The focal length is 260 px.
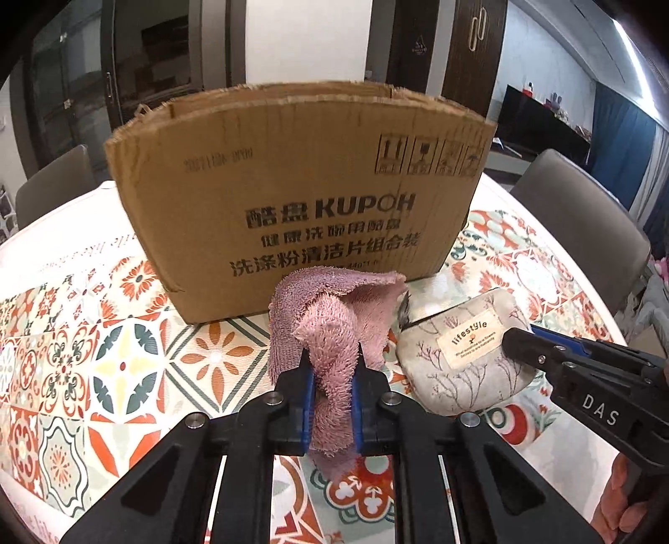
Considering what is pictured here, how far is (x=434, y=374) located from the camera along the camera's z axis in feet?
0.504

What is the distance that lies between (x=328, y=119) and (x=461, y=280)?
0.676 ft

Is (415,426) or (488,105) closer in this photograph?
(415,426)

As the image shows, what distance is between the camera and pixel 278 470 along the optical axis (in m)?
0.126

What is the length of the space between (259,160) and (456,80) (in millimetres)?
2713

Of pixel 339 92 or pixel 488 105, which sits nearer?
pixel 339 92

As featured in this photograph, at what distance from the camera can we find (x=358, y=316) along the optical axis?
0.410 feet

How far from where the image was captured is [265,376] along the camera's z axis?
16.8 centimetres

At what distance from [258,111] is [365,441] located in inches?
5.03

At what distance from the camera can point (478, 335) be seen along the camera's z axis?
0.155 metres

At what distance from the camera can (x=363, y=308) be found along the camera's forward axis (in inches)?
5.15

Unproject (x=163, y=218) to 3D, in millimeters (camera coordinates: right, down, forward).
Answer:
(-87, -35, 110)

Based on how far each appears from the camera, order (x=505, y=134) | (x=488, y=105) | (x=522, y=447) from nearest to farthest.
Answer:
(x=522, y=447), (x=488, y=105), (x=505, y=134)

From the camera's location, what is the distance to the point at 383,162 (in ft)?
0.414

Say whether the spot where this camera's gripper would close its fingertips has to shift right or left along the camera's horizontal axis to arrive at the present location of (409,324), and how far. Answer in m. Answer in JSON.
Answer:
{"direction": "right", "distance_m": 0.058}

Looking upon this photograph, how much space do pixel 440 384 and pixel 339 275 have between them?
0.100 m

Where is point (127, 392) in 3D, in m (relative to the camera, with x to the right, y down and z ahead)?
(-0.161, 0.085, 0.142)

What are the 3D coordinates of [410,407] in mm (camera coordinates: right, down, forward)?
(25, 38, 71)

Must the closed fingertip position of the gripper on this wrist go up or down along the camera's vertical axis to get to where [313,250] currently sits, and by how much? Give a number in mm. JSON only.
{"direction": "up", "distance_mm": 56}

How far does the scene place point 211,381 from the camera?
0.529ft

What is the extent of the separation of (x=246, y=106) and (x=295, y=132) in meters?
0.026

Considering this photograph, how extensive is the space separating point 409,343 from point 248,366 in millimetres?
117

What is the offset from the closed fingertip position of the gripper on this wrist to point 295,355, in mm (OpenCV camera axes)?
(-14, -6, -29)

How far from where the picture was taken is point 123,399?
0.450 ft

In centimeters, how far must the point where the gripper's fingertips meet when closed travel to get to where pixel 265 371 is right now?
6.7

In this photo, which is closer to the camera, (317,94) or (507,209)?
(317,94)

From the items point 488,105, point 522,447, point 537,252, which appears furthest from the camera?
point 488,105
